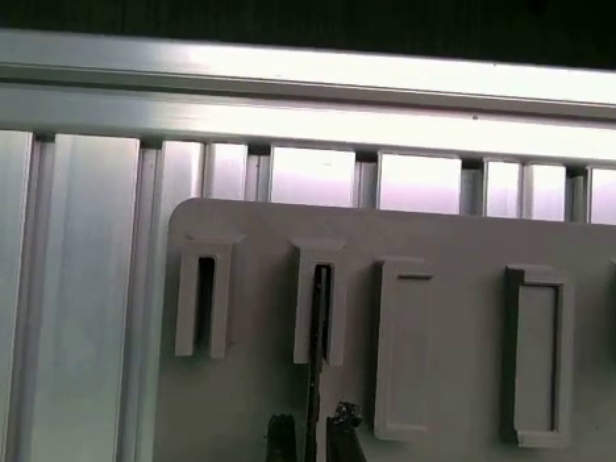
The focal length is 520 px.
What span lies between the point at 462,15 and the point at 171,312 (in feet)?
3.364

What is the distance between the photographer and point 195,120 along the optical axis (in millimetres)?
187

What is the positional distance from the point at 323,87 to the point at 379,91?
2.1 centimetres

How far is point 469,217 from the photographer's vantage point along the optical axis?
0.189m

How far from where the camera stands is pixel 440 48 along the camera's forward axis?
1024 millimetres

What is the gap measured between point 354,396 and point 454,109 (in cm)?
11.0

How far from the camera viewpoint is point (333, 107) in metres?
0.193

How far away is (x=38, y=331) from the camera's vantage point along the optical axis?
7.09 inches

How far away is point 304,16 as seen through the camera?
99.7cm

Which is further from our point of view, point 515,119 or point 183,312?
point 515,119

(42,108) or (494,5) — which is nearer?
(42,108)

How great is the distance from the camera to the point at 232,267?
17.1 cm

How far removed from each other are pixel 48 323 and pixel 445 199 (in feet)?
0.493

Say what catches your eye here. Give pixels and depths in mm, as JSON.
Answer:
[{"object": "ram", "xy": [315, 340], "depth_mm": 161}, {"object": "grey tray", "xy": [442, 240], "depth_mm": 188}]

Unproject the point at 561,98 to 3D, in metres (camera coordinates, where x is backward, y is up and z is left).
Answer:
(-0.199, 0.050, -0.095)

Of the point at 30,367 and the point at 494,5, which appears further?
the point at 494,5

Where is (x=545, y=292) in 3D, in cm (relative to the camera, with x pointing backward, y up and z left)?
(-18.3, -2.1, -8.0)

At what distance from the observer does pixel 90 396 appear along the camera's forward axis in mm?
182
